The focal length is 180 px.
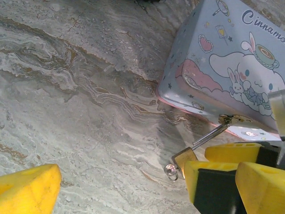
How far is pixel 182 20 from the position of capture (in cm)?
26.5

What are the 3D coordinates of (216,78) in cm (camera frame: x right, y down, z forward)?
(7.0, -2.8, 17.1)

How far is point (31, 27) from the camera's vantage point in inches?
7.71

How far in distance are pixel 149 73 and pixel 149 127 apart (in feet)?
0.24

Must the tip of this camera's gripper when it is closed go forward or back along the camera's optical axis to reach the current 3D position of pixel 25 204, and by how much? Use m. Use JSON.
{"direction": "back", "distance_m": 0.024}

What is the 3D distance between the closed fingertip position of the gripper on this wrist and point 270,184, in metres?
0.05

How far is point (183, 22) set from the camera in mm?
239

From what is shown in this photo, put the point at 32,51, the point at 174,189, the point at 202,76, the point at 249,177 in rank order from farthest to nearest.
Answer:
the point at 174,189
the point at 32,51
the point at 202,76
the point at 249,177

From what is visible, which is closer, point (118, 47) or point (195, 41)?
point (195, 41)

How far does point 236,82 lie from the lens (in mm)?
178

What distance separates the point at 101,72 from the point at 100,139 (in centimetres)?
8.0

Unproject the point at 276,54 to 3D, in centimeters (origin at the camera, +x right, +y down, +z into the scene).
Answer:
(15.6, -6.2, 20.4)

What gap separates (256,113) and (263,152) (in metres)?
0.04

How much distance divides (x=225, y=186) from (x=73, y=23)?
0.772 ft

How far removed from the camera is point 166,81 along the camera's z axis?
0.20m

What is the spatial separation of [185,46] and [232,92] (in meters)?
0.07

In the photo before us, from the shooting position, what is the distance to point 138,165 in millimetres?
207

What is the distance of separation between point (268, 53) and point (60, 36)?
243 millimetres

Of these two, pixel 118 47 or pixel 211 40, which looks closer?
pixel 211 40

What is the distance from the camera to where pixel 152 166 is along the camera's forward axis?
212 millimetres

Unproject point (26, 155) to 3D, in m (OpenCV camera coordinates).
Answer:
(-0.119, 0.049, 0.174)

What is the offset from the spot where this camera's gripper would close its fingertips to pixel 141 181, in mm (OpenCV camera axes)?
(-6, 52, 112)

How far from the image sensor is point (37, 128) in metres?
0.18

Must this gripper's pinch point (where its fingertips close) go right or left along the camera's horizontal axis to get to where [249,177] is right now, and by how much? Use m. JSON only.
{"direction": "right", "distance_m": 0.049}

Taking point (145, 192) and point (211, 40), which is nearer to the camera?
point (211, 40)

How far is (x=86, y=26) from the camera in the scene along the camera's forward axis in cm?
21.6

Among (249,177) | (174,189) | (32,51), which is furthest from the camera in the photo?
(174,189)
